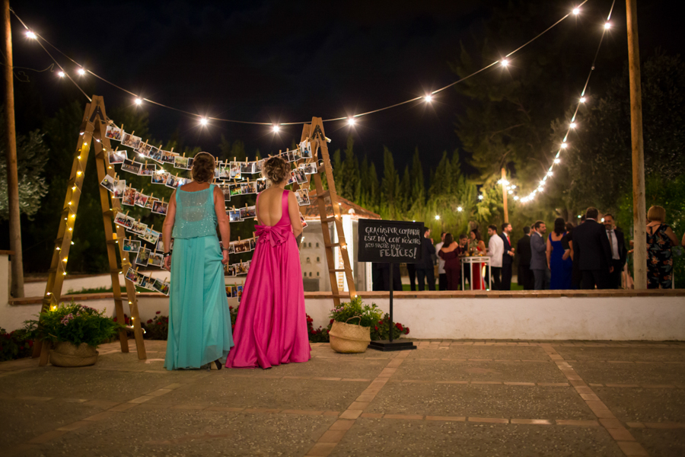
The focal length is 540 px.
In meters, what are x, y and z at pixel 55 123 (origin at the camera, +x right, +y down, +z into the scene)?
(-9.31, -3.39, 17.45)

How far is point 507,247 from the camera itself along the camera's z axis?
11891 mm

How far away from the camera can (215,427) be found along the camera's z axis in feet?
11.0

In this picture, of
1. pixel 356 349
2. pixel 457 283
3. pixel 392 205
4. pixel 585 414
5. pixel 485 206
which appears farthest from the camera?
pixel 392 205

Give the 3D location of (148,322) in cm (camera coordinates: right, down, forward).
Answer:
(-289, 140, 803)

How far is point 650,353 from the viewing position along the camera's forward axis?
19.5ft

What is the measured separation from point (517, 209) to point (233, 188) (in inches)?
1033

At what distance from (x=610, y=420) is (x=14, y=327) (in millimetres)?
6801

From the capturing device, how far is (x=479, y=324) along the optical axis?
721 centimetres

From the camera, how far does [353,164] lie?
46.9 m

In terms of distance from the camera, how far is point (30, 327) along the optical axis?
5.73m

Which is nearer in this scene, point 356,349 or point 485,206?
point 356,349

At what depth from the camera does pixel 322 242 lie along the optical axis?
12.3 metres

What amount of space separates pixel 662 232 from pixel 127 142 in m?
7.65

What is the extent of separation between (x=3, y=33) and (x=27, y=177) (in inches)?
222

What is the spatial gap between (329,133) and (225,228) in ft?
129

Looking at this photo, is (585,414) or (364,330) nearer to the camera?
(585,414)

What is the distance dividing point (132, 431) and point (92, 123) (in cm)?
418

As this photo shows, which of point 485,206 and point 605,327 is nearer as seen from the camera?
point 605,327

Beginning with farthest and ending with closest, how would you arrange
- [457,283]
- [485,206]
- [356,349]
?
[485,206] → [457,283] → [356,349]

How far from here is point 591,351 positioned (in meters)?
6.14

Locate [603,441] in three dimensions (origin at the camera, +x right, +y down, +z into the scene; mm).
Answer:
(1441, 1173, 2969)

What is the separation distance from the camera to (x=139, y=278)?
19.7 ft
